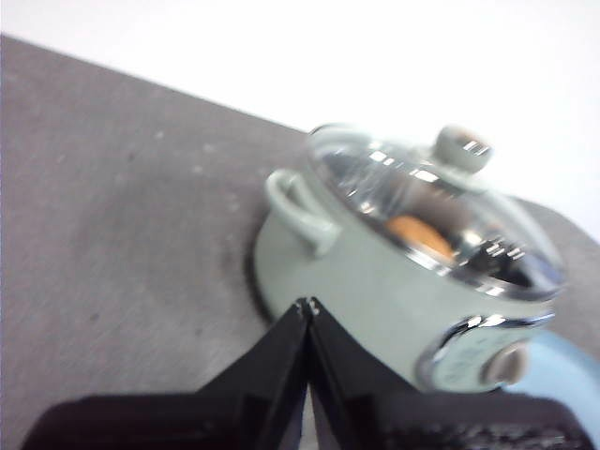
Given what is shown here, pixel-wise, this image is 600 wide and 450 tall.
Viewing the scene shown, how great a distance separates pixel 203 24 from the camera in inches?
27.00

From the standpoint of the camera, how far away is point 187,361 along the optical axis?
0.305m

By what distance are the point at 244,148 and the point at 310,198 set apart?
36.7cm

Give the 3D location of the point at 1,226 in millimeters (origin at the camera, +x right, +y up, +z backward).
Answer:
(-241, -1, -337)

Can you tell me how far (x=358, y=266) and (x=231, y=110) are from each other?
0.558m

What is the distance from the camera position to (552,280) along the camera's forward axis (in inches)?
13.19

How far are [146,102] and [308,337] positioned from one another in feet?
2.050

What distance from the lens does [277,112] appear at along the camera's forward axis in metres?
0.807

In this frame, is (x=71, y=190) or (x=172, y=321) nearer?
(x=172, y=321)

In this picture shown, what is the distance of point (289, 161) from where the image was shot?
2.199 feet

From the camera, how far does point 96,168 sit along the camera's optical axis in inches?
17.87

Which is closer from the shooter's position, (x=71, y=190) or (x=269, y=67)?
(x=71, y=190)

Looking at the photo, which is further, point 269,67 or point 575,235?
point 575,235

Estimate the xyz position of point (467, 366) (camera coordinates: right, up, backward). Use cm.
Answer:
(11.0, -9.6, -29.3)

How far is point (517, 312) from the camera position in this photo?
28.6 cm

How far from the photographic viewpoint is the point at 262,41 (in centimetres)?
72.4

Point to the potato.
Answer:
(420, 234)

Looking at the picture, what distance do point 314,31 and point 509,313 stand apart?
23.97 inches
